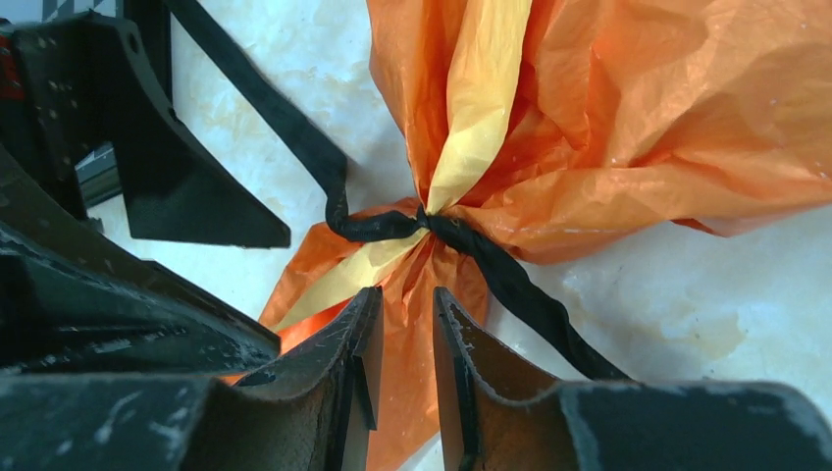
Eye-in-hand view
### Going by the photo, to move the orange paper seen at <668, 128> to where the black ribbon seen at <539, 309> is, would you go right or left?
Left

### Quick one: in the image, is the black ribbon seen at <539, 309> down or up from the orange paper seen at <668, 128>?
Down

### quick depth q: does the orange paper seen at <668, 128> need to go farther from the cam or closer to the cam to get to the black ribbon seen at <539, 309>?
Farther

